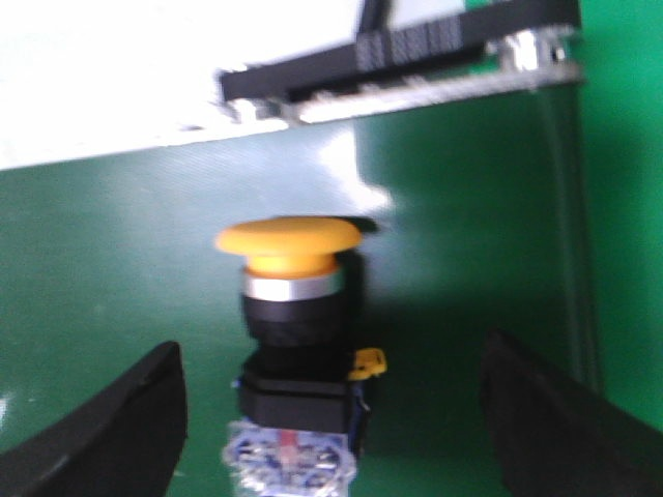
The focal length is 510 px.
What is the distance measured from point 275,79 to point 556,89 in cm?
9.2

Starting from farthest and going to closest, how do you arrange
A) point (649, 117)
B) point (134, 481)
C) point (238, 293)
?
1. point (649, 117)
2. point (238, 293)
3. point (134, 481)

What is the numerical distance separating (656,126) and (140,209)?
194mm

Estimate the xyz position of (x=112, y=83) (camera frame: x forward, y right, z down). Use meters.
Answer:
(0.239, -0.100, -0.071)

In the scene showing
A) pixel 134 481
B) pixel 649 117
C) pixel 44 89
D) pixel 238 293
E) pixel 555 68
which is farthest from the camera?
pixel 44 89

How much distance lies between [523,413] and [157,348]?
0.241 feet

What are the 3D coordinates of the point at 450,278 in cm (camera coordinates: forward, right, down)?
(15.1, 3.6, 1.2)

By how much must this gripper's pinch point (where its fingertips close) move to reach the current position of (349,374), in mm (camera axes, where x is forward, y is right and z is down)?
(29, 3, 7)

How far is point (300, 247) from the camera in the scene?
133 millimetres

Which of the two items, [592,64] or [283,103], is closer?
[283,103]

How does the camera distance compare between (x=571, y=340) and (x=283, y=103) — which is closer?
(x=571, y=340)

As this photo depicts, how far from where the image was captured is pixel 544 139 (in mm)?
143

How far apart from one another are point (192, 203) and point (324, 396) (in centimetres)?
7.4

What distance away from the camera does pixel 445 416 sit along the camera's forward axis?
15.6cm

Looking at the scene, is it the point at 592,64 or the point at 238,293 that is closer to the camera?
the point at 238,293

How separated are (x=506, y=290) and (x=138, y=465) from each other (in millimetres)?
106

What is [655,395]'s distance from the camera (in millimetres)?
207

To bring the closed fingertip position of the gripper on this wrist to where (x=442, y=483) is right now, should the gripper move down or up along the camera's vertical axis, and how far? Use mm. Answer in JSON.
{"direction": "down", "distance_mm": 44}

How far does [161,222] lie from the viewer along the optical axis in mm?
166

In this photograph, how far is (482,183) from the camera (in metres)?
0.147

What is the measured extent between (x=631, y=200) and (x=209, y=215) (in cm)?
16.2

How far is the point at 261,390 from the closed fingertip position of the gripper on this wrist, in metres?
0.033

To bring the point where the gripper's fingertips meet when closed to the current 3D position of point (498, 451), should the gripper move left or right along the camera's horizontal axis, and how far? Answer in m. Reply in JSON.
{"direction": "right", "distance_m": 0.032}

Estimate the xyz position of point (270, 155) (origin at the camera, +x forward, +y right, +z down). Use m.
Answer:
(0.157, -0.018, -0.025)

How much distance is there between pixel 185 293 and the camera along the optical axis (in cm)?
16.7

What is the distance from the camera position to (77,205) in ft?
0.560

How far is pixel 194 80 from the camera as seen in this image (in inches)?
9.18
